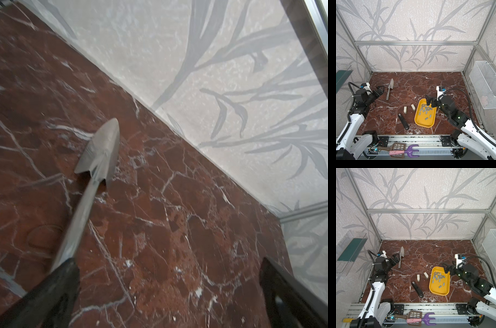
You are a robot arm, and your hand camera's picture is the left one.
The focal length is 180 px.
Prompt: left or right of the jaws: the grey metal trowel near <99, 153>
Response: left

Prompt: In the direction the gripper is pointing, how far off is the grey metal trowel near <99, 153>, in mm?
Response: 236 millimeters

